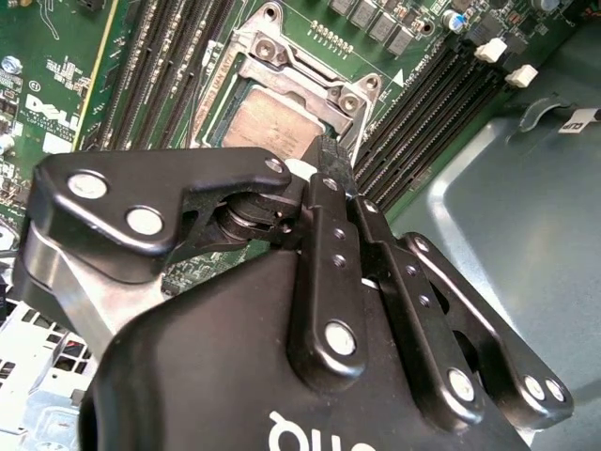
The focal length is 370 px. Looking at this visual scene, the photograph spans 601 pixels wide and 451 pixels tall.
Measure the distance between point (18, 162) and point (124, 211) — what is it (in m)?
0.18

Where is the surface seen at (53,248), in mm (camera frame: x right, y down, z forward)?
(-47, 5, 71)

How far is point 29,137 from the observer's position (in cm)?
19.7

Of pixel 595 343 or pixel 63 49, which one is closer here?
pixel 595 343

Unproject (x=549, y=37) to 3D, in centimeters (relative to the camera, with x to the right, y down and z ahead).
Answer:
(11.6, -8.6, 17.0)

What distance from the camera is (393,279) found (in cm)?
9.5

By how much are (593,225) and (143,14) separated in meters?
0.20

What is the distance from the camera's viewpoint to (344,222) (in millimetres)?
106

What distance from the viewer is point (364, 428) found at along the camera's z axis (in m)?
0.07

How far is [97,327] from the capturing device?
0.07 metres

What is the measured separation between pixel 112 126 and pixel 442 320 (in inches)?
7.08

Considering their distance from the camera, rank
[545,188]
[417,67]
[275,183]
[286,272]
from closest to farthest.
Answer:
[286,272]
[275,183]
[545,188]
[417,67]

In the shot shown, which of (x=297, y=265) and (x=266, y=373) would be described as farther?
(x=297, y=265)

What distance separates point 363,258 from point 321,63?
0.11 m

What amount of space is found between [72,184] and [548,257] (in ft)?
0.51

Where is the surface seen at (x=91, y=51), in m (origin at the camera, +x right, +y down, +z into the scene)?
(-0.097, -0.081, 0.172)

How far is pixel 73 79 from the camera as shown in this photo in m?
0.18

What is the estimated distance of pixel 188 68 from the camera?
0.18 m

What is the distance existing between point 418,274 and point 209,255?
0.17 meters

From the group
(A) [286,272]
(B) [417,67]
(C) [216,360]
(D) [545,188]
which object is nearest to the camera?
(C) [216,360]

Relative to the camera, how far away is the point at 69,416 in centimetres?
21.1

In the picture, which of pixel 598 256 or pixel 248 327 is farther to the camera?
pixel 598 256

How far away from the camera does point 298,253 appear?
9.5 centimetres
